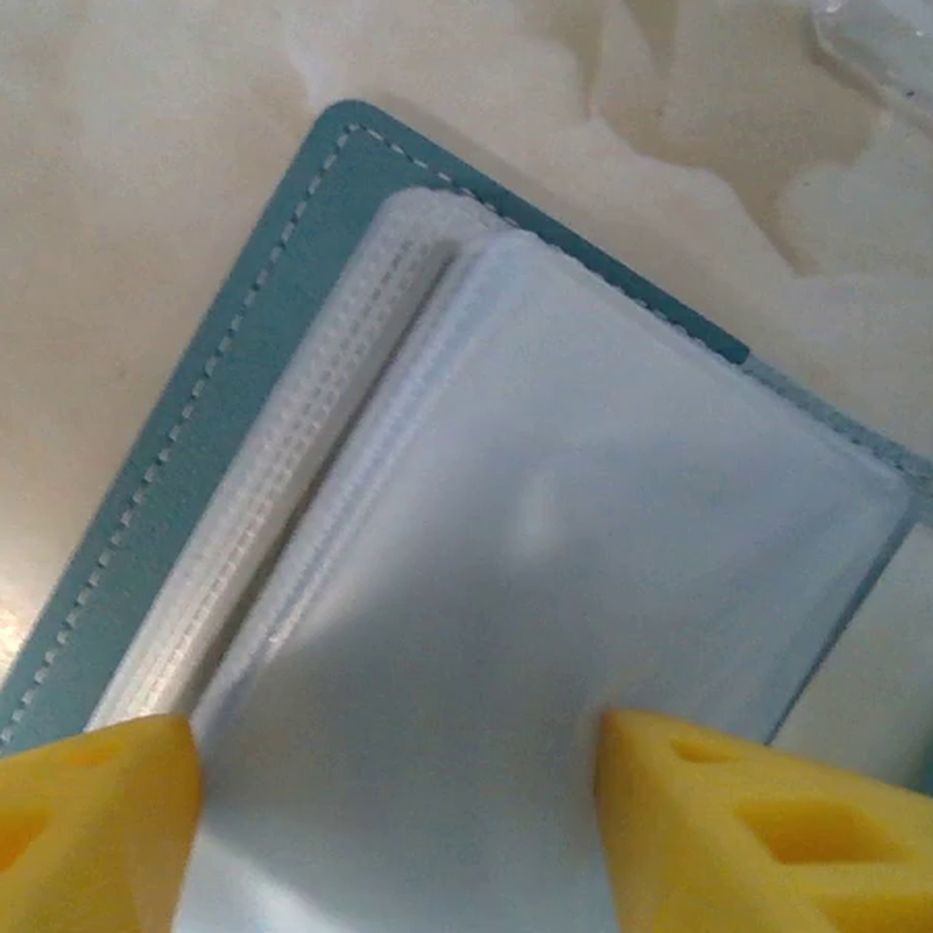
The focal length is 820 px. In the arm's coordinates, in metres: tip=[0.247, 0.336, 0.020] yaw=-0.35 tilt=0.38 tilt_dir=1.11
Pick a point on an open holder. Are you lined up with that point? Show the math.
Open holder: at (214, 416)
Where the gripper would land: (394, 752)
Error right in the image: about -0.022 m
Error up in the image: about 0.039 m
Image right, in the arm's axes = (cos(yaw), sin(yaw)) = (cos(-0.35), sin(-0.35)) = (0.939, -0.343)
Image up, in the arm's axes = (-sin(yaw), cos(yaw)) = (0.343, 0.939)
Move = error right * image right + error up * image up = -0.022 * (0.939, -0.343) + 0.039 * (0.343, 0.939) = (-0.007, 0.044) m
New position = tip + move = (0.247, 0.336) + (-0.007, 0.044) = (0.240, 0.380) m
Distance to move = sqrt((-0.007)^2 + 0.044^2) = 0.045 m
Lined up (within 0.02 m)? 0.045 >= 0.02, so no
